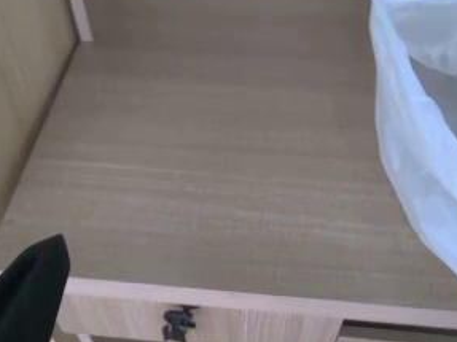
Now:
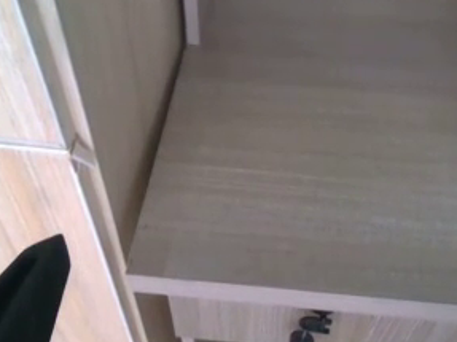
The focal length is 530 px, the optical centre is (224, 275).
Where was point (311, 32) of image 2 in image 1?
[208, 28]
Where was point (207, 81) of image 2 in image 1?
[96, 78]
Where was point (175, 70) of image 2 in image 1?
[67, 67]
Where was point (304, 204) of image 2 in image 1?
[171, 199]
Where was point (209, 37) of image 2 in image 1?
[104, 33]
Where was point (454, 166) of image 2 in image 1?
[328, 160]
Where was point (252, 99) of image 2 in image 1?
[137, 95]
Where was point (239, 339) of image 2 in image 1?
[123, 334]
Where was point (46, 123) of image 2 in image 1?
out of view
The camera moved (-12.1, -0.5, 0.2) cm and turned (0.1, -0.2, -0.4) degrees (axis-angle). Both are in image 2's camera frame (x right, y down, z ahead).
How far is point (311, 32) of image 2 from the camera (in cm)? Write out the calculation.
Match in image 1: (208, 28)
Lens distortion: small
Without the rotation = (208, 28) rotated by (-0.1, 0.2, 0.4) degrees = (212, 29)
Parallax in x = 212 - 311 = -99 px
Pixels from centre = 212 - 224 = -12 px
Depth = (focal length * move right - pixels from centre * move ahead) / parallax = (530 * (-12.1) - (-12) * 0.2) / (-99) = (-6413 - (-2.4)) / (-99) = -6410.6 / (-99) = 64.8 cm
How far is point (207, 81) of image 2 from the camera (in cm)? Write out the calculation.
Match in image 1: (96, 78)
Lens distortion: small
Without the rotation = (96, 78) rotated by (-0.1, 0.2, 0.4) degrees = (99, 78)
Parallax in x = 99 - 207 = -108 px
Pixels from centre = 99 - 224 = -125 px
Depth = (focal length * move right - pixels from centre * move ahead) / parallax = (530 * (-12.1) - (-125) * 0.2) / (-108) = (-6413 - (-25)) / (-108) = -6388 / (-108) = 59.1 cm
